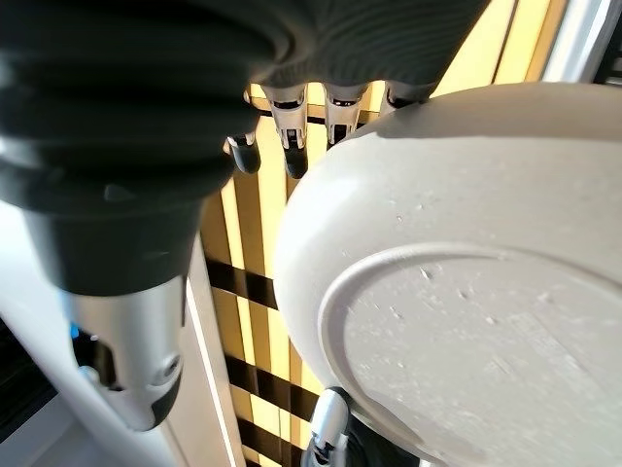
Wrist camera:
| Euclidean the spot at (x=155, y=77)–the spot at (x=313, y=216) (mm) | 62 |
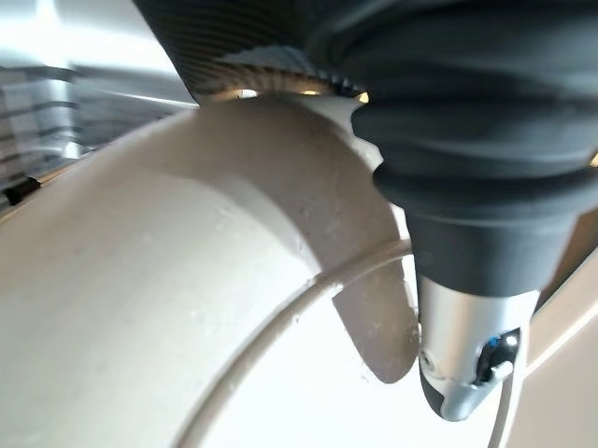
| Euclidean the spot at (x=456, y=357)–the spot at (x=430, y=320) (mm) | 11 |
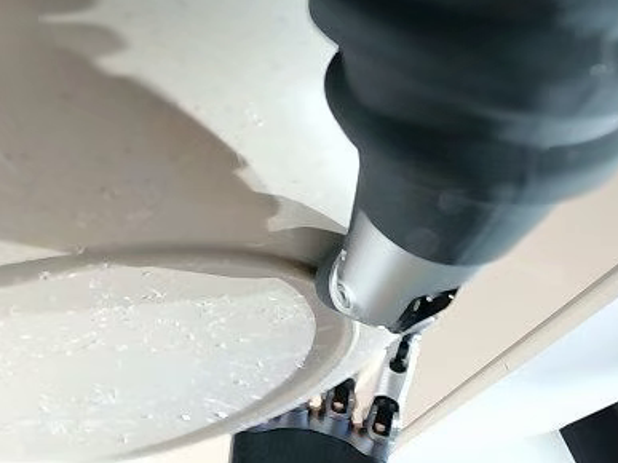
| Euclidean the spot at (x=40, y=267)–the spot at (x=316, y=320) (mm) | 81 |
